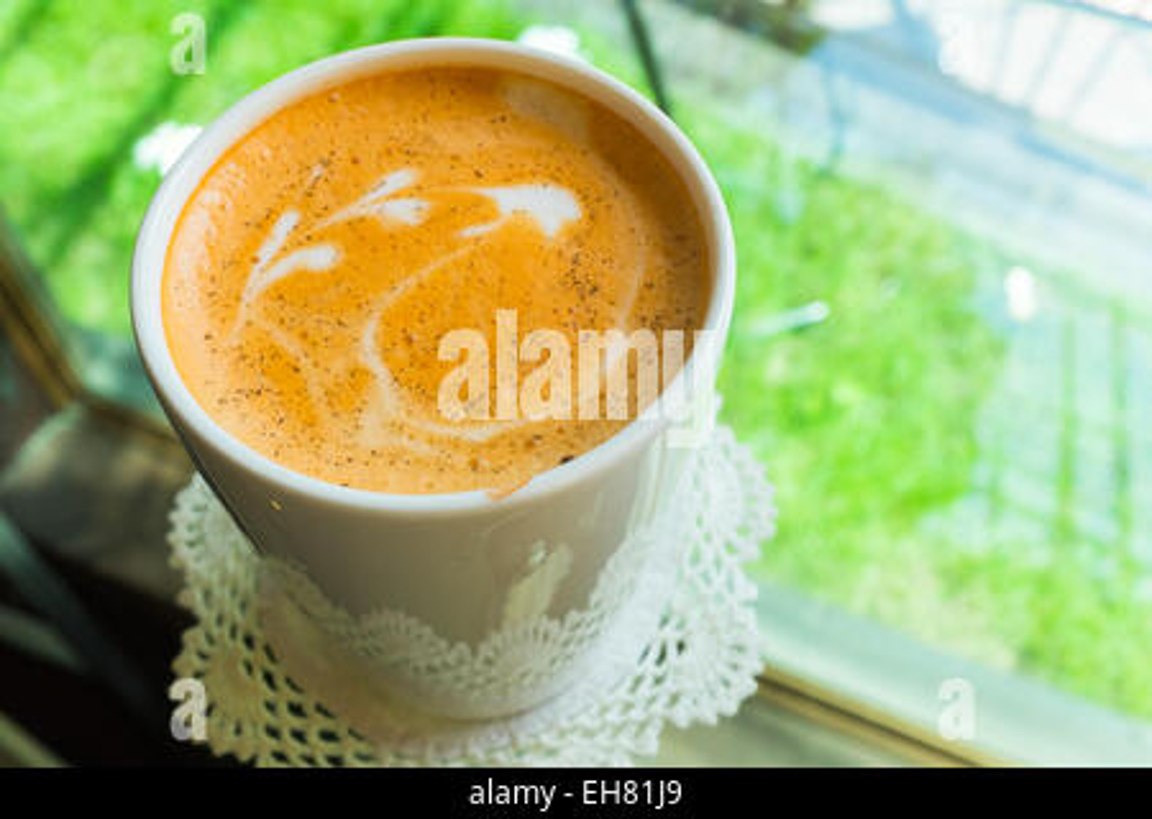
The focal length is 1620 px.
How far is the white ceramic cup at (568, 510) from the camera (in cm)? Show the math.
Endpoints: (454, 38), (454, 720)
Actual size ≈ 9.9 cm
Apparent size = 720 - 38 = 682 px
Distance = focal length · actual size / apparent size = 1620 · 9.9 / 682 = 23.5 cm
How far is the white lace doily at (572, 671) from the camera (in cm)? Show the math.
Endpoints: (179, 648), (755, 591)
Actual size ≈ 10.2 cm
Apparent size = √((755 - 179)² + (648 - 591)²) = 579 px
Distance = focal length · actual size / apparent size = 1620 · 10.2 / 579 = 28.5 cm
